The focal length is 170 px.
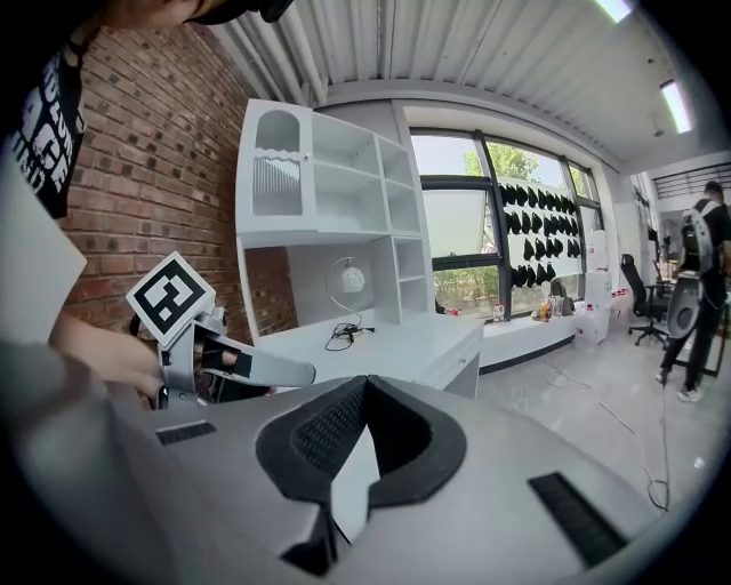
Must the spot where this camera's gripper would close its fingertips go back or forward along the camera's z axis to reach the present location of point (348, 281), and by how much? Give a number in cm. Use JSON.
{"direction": "forward", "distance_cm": 73.6}

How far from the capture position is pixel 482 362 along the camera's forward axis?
4.619 feet

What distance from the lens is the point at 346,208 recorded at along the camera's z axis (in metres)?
1.009

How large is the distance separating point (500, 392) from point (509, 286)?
110.9 cm

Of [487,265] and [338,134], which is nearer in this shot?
[338,134]

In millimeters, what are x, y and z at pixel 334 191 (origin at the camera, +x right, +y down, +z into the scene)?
(-206, -604, 953)

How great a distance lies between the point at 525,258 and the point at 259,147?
101.24 inches

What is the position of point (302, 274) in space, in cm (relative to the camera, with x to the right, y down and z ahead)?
(-54.0, -13.1, 135.8)

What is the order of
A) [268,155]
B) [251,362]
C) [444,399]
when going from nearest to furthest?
1. [444,399]
2. [251,362]
3. [268,155]

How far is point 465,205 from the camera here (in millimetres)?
1664

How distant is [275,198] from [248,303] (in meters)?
0.403

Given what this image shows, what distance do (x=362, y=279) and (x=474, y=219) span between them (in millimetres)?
1652

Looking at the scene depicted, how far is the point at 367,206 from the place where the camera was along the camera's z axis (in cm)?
98.9

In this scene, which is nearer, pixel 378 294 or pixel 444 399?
pixel 444 399

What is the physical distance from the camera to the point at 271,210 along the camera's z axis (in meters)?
0.554

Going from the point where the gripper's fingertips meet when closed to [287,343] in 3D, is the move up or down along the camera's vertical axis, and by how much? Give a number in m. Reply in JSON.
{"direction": "down", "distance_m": 0.209}

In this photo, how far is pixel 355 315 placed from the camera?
3.412ft

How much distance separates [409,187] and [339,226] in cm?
52.5

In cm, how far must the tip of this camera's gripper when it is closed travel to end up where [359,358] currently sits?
57.9

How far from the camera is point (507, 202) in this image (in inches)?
61.29

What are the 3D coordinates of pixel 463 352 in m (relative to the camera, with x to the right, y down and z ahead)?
(0.424, 0.275, 0.689)

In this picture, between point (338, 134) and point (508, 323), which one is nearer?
point (338, 134)

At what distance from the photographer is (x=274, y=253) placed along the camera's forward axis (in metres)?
1.145

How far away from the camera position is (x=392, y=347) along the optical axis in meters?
0.699

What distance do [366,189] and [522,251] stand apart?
195.2 cm

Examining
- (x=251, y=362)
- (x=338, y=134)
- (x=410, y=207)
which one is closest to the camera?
(x=251, y=362)

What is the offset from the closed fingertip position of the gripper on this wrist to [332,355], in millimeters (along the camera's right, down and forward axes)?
(-139, 217, 576)
